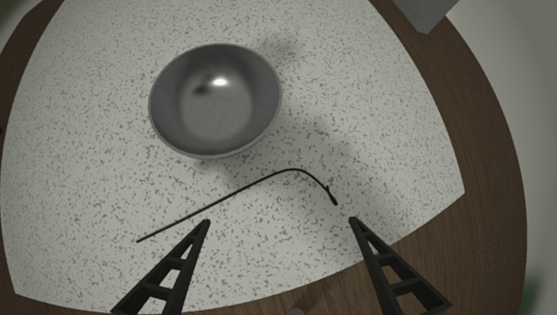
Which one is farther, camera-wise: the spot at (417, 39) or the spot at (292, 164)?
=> spot at (417, 39)
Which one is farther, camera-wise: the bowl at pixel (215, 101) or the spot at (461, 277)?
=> spot at (461, 277)
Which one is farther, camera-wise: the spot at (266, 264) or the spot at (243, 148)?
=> spot at (266, 264)
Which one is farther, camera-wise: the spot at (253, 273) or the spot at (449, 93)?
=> spot at (449, 93)
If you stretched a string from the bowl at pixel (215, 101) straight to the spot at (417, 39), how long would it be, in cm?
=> 253.6
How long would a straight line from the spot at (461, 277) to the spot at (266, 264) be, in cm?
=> 199.3
